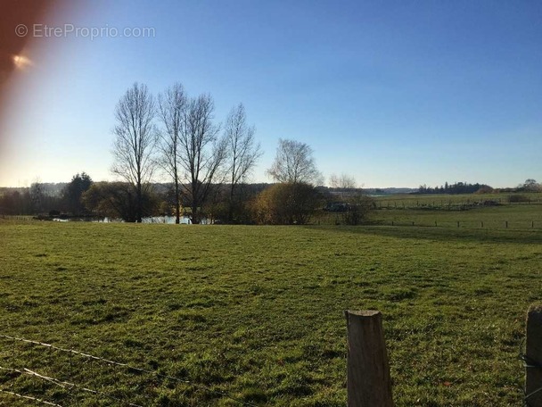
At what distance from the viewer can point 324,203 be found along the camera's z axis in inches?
1991

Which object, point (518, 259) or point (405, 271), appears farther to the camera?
point (518, 259)

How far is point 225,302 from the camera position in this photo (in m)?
8.63

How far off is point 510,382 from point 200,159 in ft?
164

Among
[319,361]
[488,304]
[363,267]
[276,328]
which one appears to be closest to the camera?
[319,361]

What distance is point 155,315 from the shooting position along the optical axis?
7547mm

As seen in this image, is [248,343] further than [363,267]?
No

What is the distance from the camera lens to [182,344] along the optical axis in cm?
609

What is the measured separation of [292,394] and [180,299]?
4.80m

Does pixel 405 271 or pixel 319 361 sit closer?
pixel 319 361

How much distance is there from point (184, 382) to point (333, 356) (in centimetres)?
218

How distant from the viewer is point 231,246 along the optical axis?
62.2 ft

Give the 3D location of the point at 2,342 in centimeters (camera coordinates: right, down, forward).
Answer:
(-416, 215, 603)

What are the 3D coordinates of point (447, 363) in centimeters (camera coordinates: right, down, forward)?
(248, 224, 545)

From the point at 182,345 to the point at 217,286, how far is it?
404 centimetres

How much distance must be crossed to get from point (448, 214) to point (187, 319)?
2498 inches

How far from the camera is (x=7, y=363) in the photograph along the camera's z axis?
5.20 metres

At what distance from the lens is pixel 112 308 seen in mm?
8016

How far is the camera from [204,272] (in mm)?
12125

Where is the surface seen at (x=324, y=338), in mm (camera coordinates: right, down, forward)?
(870, 2216, 6383)

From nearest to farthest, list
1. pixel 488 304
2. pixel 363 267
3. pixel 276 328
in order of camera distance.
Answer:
pixel 276 328, pixel 488 304, pixel 363 267

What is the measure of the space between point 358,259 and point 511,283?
5.40 m

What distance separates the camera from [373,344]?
7.84ft
